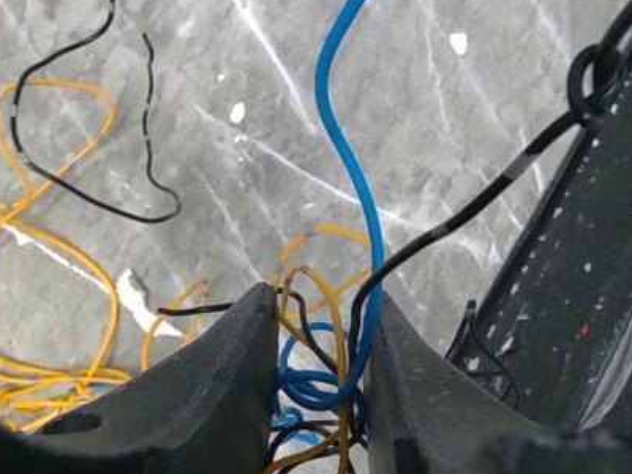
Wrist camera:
Range to the point at [520, 348]? Measure in centimeters. Roughly is fine.
=> 30
Has the point at [365, 98] got more than 20 centimetres of space between it and the camera? Yes or no?
=> Yes.
Compared to the point at [163, 293], how much farther from the lens is the point at [593, 270]? Measure in centimeters. Roughly is fine.
=> 5
